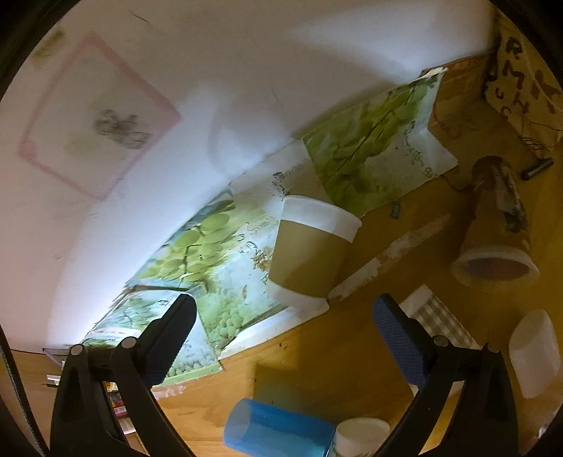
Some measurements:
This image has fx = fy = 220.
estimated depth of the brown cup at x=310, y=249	0.16 meters.
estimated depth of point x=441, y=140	0.19 meters.
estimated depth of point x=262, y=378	0.20 meters.
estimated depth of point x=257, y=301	0.23 meters.
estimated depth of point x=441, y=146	0.19 meters.
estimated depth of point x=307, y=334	0.20 meters.
